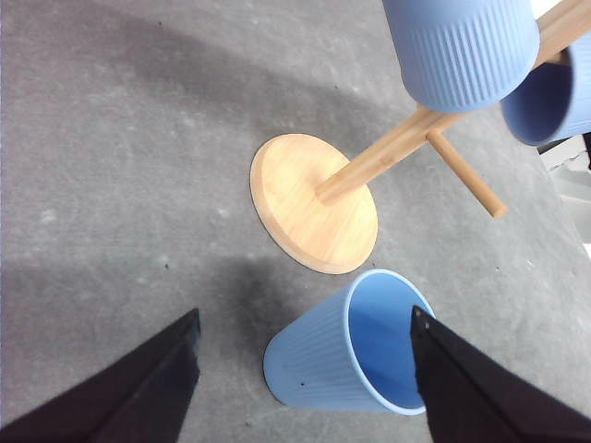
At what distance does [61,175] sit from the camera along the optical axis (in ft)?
0.93

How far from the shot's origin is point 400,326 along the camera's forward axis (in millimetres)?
291

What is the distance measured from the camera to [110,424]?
0.07m

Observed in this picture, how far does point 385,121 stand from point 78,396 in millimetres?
551

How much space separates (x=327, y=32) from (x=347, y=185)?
0.31m

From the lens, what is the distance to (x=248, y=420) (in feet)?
0.94

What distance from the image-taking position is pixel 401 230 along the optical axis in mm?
492

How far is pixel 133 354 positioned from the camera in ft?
0.32

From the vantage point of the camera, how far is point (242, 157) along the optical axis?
15.38 inches

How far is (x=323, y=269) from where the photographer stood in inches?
15.09

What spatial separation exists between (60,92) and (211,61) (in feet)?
0.51

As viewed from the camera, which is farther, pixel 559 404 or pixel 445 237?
pixel 445 237

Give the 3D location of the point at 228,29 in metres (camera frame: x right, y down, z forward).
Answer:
(-0.086, -0.208, 0.459)

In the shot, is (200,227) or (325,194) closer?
(200,227)

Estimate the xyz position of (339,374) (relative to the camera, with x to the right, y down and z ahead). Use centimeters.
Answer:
(1.8, 8.6, 23.5)

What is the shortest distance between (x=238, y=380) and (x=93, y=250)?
5.18 inches

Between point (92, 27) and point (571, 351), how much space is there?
0.72 m

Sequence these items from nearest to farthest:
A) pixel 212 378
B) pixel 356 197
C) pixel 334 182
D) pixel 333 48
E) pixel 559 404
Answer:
pixel 559 404
pixel 212 378
pixel 334 182
pixel 356 197
pixel 333 48

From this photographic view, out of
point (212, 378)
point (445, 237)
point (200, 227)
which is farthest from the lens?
point (445, 237)

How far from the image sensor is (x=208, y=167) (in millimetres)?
361

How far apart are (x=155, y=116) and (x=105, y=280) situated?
0.485 ft

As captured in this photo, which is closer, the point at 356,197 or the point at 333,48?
the point at 356,197

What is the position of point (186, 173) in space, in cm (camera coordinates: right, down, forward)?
(-9.9, -3.9, 34.5)
